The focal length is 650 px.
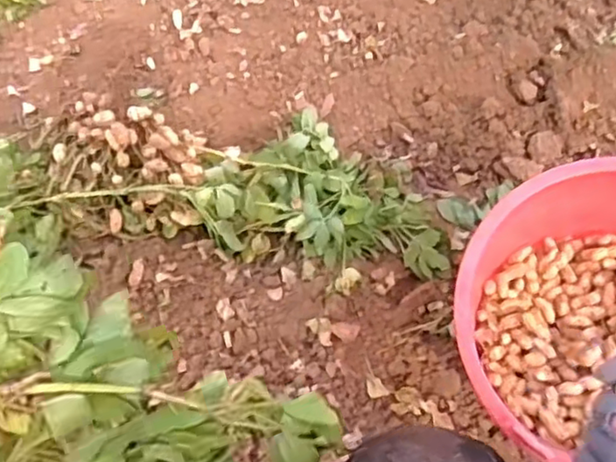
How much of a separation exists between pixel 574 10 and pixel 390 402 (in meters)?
0.92

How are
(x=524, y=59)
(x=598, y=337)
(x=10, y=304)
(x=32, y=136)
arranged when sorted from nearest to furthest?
(x=10, y=304) → (x=598, y=337) → (x=32, y=136) → (x=524, y=59)

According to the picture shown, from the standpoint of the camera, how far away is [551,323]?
764 millimetres

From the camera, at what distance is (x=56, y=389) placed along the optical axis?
0.35 metres

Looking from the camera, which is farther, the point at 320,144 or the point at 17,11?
the point at 17,11

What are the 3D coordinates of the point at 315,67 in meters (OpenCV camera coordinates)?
(0.013, -0.295, 1.176)

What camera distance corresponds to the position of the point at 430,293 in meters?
0.91

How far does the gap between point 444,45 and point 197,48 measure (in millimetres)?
452

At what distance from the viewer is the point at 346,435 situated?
0.79 meters

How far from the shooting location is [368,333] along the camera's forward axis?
87.4 centimetres

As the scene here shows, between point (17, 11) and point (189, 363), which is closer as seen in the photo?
point (189, 363)

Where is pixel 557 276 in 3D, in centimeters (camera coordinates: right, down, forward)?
(30.4, 5.6, 79.4)

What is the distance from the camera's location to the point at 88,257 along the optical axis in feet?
2.93

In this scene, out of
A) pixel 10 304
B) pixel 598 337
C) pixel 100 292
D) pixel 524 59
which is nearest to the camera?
pixel 10 304

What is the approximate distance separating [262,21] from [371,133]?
35.0 centimetres

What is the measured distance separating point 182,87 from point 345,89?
28.3 cm

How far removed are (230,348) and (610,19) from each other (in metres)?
1.01

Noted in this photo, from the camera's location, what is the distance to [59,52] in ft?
3.87

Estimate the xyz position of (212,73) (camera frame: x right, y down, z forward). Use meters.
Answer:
(-0.170, -0.279, 1.160)

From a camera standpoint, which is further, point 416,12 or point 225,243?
point 416,12

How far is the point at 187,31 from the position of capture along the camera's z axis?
1.22 metres

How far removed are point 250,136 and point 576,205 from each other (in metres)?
0.54

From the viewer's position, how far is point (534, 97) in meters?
1.14
